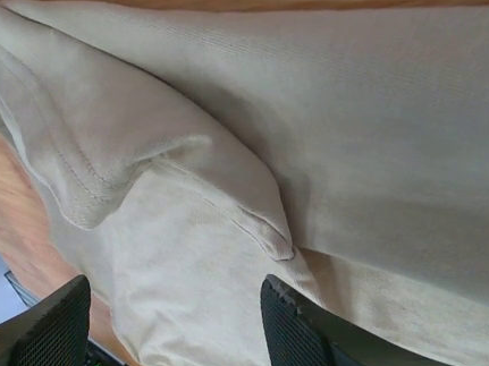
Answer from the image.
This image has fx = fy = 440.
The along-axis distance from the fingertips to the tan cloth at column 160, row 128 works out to 0.035 metres.
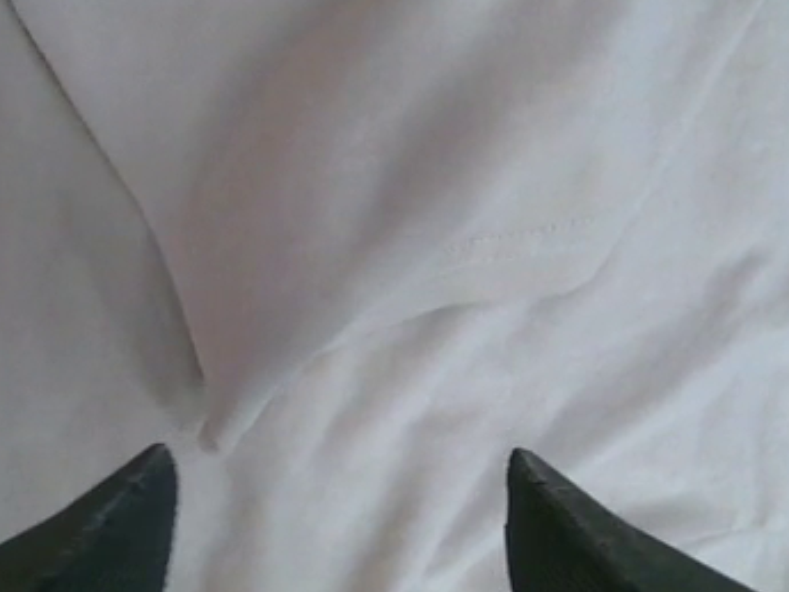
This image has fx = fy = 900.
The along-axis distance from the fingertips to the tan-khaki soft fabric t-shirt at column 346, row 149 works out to 0.071 metres.
